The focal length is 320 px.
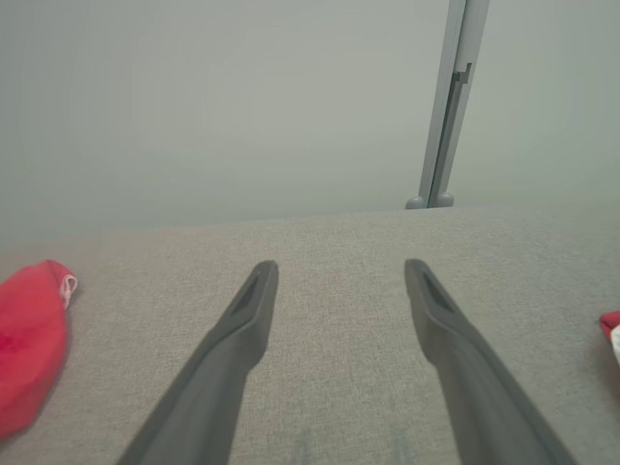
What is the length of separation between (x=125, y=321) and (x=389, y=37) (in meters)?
0.556

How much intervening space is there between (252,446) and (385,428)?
2.80 inches

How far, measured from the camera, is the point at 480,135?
64.3 cm

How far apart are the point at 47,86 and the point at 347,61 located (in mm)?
474

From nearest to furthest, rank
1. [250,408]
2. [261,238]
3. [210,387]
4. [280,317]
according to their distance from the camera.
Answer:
[210,387]
[250,408]
[280,317]
[261,238]

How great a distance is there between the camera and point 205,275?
0.293 m

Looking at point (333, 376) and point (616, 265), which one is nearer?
point (333, 376)

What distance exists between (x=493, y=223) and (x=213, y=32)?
19.39 inches

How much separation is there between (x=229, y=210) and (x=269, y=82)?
0.842ft

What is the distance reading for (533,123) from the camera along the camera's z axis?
0.630 meters

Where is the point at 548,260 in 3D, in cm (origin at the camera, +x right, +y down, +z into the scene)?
(22.6, 2.6, 27.6)

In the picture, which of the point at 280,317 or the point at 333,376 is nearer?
the point at 333,376

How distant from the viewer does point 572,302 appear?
22.6 cm

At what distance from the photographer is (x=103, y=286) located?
0.955 feet

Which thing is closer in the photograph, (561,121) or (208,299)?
(208,299)

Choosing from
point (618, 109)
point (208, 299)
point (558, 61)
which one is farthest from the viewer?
point (618, 109)

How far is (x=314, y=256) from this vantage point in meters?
0.307

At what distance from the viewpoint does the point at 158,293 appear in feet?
0.903

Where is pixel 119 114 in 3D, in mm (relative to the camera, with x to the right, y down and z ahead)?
(-310, -194, 562)

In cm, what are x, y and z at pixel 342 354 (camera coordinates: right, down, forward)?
(2.2, 8.0, 20.6)

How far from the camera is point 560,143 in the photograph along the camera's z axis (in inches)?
25.83

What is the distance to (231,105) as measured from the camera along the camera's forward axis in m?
0.570

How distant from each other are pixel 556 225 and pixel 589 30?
0.489 metres
